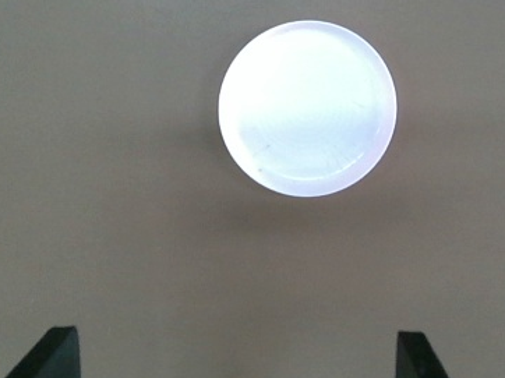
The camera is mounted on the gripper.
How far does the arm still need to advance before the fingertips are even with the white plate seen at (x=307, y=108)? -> The axial distance from the jaws to the white plate seen at (x=307, y=108) is 16.4 in.
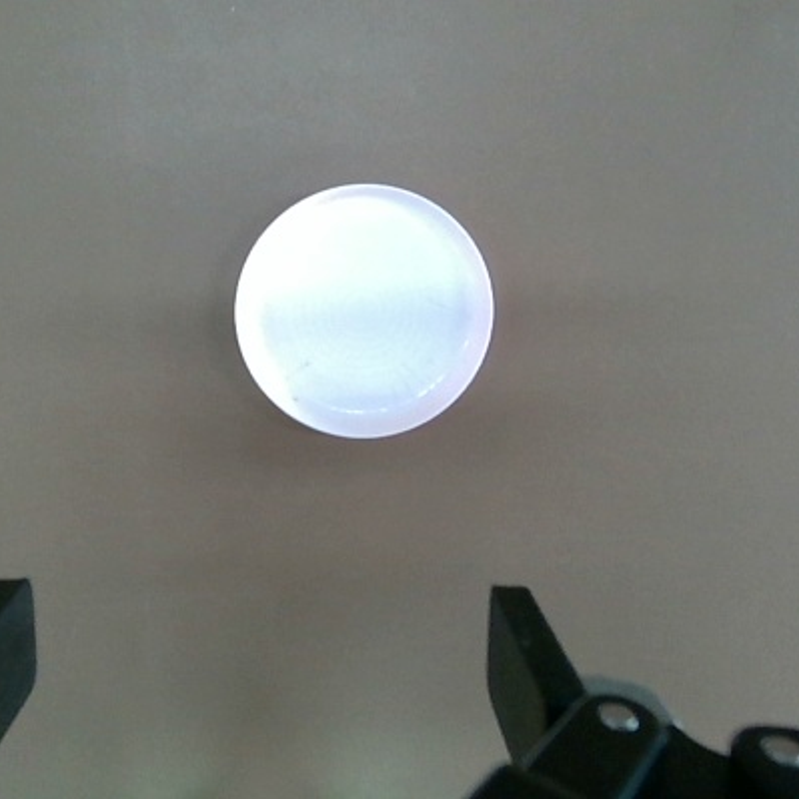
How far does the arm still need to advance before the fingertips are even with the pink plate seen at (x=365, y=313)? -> The axial distance from the jaws to the pink plate seen at (x=365, y=313) is 16.0 in.
